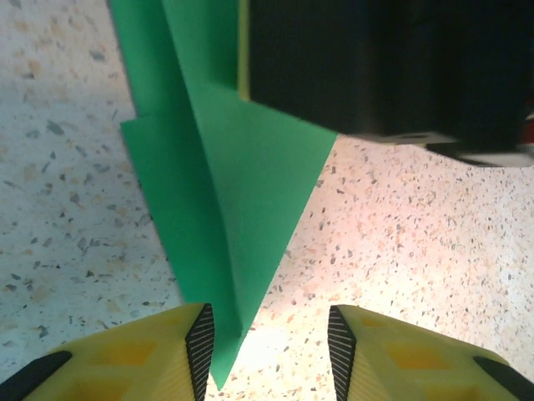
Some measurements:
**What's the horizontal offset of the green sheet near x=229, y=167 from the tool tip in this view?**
My estimate is 0.016 metres to the left.

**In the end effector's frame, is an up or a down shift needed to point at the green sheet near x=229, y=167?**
Move up.

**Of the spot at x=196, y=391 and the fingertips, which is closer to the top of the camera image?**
The fingertips are nearer the top of the camera image than the spot at x=196, y=391.

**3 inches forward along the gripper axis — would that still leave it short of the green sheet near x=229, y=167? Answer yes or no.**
No.

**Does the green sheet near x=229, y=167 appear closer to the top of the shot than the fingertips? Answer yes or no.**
Yes.

